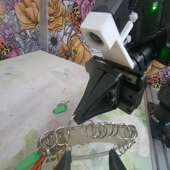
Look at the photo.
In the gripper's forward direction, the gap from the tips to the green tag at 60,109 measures 9.8 inches.
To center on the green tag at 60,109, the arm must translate left.
